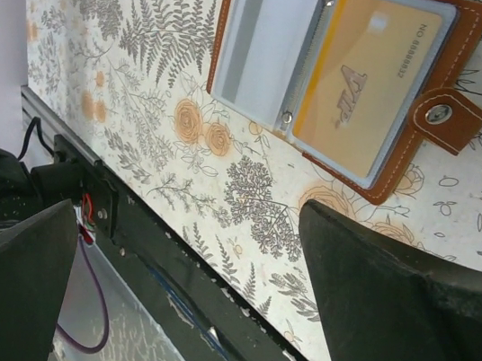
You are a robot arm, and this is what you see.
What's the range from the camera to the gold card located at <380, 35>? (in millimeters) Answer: 188 mm.
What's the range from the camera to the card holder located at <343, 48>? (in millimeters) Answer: 205 mm.
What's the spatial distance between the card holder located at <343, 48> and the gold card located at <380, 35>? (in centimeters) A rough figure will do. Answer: Looks like 2 cm.
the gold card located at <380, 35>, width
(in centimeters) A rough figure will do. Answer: 5 cm wide.
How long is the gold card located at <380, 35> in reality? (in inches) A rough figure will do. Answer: Looks like 3 in.
